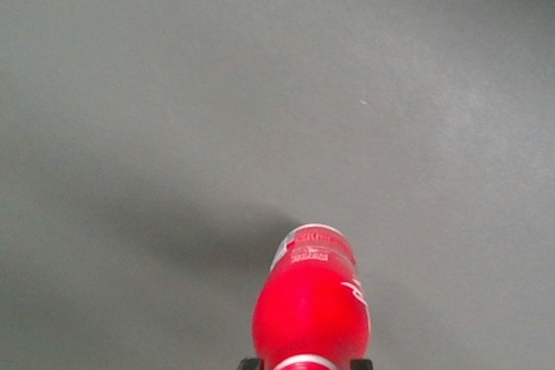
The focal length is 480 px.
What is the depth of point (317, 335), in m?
0.166
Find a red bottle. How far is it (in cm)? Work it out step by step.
Pixel: (312, 314)
Edge pixels: (256, 349), (365, 349)
Apparent size = 365 - 256 = 109 px
Physical size ≈ 4.0 cm
Distance from the camera = focal length * physical size / apparent size = 480 * 4.0 / 109 = 17.6 cm
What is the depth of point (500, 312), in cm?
37.5
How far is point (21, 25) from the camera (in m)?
0.330
